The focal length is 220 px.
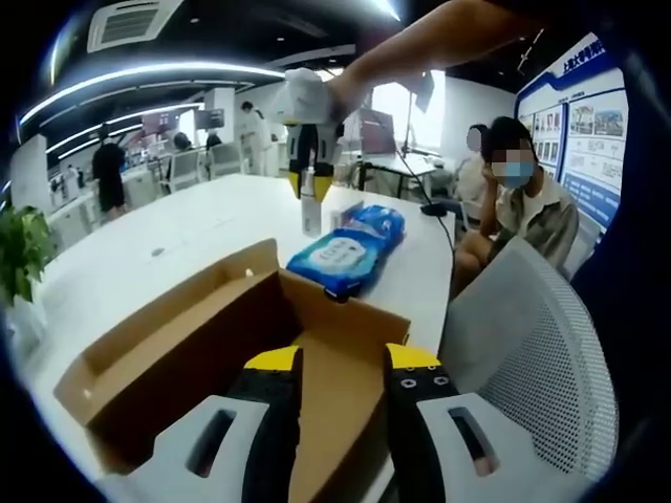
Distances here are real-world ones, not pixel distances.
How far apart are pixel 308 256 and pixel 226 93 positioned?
6.617 meters

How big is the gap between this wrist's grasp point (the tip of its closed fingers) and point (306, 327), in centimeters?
15.1

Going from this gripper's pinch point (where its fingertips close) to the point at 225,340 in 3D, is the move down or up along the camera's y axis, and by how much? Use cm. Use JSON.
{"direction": "down", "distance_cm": 4.1}

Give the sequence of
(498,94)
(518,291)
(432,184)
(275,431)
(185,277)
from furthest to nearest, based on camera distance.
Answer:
(498,94) → (432,184) → (185,277) → (518,291) → (275,431)

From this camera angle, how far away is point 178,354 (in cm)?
13.6

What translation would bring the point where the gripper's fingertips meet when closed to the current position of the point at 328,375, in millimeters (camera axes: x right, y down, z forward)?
(-15, 91, 95)

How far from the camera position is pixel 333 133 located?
0.921ft

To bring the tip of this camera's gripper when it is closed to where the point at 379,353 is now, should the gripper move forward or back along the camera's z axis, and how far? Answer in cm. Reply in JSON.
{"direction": "forward", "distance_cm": 9.6}

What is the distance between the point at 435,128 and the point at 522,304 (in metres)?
4.650

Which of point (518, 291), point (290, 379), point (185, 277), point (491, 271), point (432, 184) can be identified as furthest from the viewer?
point (432, 184)

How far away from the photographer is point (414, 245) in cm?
49.6

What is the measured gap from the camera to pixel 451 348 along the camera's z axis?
10.13 inches

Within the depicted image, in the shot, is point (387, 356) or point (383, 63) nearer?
point (387, 356)

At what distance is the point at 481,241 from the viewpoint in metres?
0.877

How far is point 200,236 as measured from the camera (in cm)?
48.0

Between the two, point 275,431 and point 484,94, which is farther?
point 484,94

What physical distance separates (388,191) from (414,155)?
1.510ft

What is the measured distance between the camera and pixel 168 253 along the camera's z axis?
402 millimetres

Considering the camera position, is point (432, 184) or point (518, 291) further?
point (432, 184)

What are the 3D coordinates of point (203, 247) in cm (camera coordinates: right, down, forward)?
(-32.0, -0.4, 43.3)

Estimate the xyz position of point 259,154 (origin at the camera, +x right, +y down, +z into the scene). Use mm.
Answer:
(-1375, -1541, 3175)

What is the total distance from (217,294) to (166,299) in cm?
8.7

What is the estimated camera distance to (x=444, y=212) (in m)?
0.680

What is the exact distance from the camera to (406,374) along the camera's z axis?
80 millimetres

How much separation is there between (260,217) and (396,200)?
0.477 meters

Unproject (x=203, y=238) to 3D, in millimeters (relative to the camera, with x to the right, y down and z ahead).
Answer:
(-349, -27, 471)

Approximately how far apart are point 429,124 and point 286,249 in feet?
14.945
